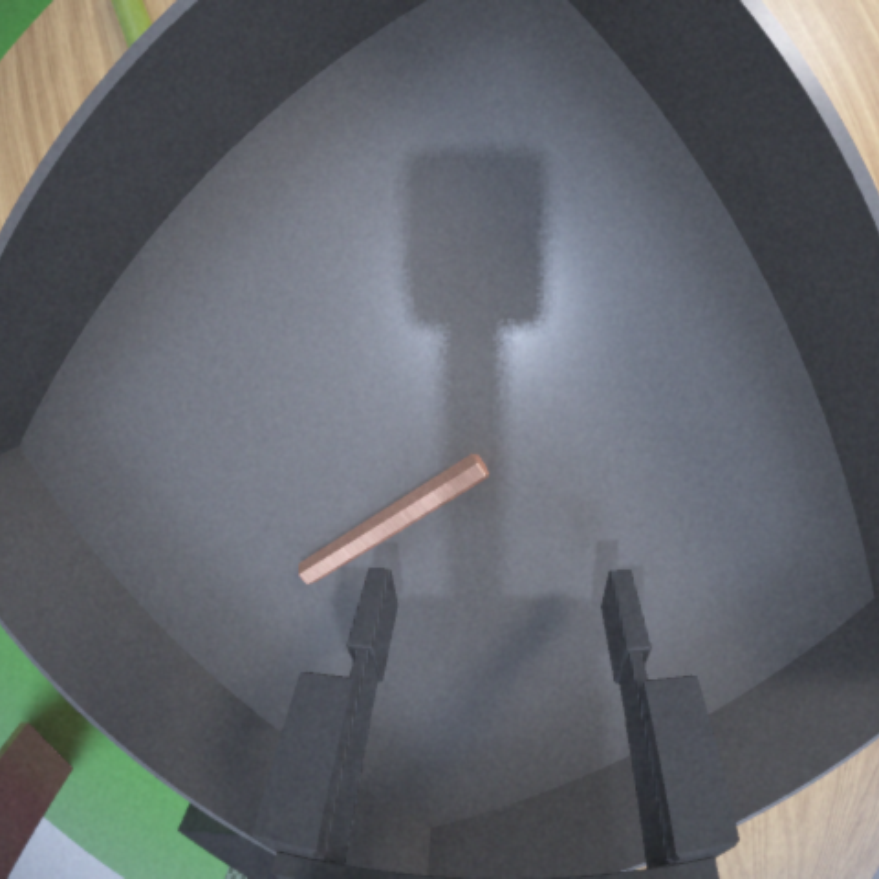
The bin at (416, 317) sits 8 cm from the gripper's fingertips.
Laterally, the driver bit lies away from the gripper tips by 3 cm left.
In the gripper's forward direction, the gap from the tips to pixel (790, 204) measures 1 cm.
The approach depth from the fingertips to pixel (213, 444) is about 2 cm.
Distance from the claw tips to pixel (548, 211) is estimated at 11 cm.
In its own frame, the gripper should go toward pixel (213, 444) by 10 cm left and 4 cm up.
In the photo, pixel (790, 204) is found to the right of the gripper.
